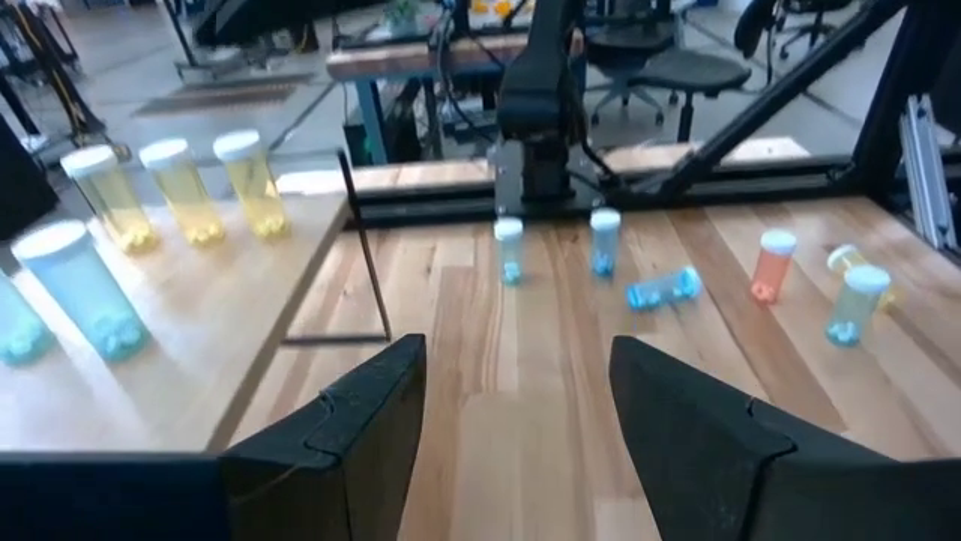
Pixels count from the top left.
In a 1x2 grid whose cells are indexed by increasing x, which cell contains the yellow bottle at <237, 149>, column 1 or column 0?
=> Column 0.
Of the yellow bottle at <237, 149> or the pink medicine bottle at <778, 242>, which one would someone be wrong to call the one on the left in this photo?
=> The pink medicine bottle.
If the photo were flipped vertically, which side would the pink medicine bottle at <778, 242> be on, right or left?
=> Right.
